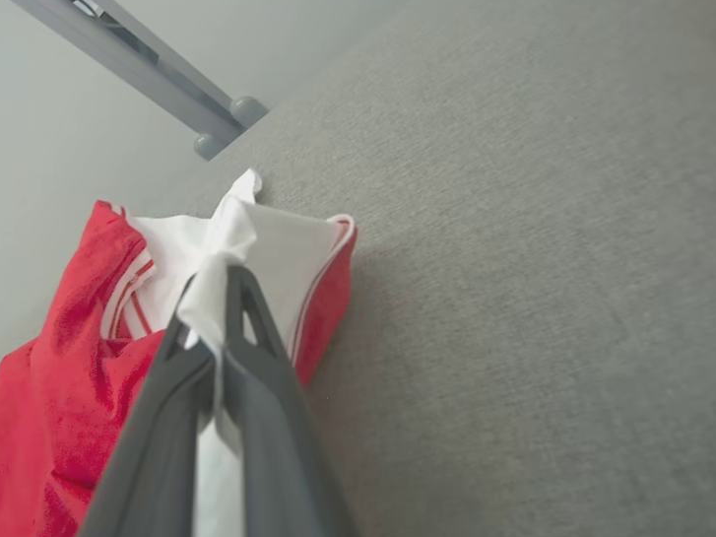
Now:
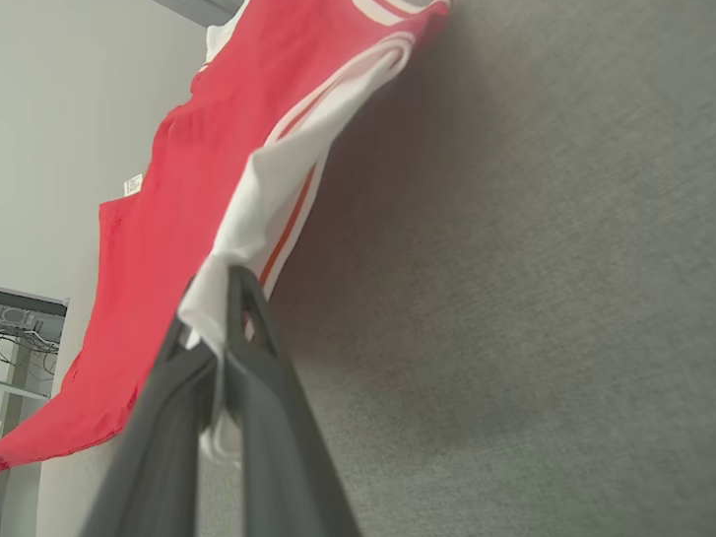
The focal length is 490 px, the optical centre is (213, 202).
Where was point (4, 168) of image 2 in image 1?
out of view
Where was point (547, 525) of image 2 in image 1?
out of view
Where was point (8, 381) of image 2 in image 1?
out of view
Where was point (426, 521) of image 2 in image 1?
out of view
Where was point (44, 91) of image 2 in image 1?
out of view
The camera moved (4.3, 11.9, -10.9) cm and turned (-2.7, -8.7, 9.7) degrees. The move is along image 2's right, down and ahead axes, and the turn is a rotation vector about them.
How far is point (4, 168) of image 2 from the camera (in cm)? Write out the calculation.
Same point in image 1: out of view, so can't triangulate
Depth by eye ≈ 98.0 cm
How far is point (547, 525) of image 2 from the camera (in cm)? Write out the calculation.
Same point in image 1: out of view, so can't triangulate
Depth by eye ≈ 12.6 cm
